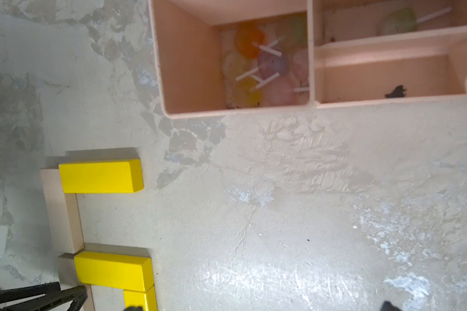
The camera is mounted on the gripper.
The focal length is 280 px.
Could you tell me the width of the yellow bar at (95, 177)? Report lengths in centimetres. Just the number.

3.0

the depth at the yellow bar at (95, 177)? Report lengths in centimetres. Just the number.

28.3

